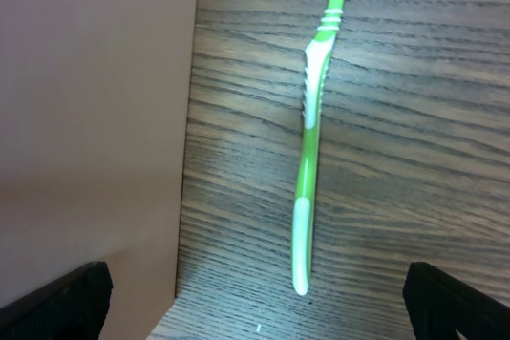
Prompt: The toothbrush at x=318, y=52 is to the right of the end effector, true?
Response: Yes

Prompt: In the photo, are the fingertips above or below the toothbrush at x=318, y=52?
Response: Below

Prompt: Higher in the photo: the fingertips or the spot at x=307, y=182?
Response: The spot at x=307, y=182

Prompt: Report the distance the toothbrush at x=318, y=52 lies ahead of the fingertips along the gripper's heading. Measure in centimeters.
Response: ~7 cm

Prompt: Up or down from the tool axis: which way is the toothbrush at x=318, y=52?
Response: Up

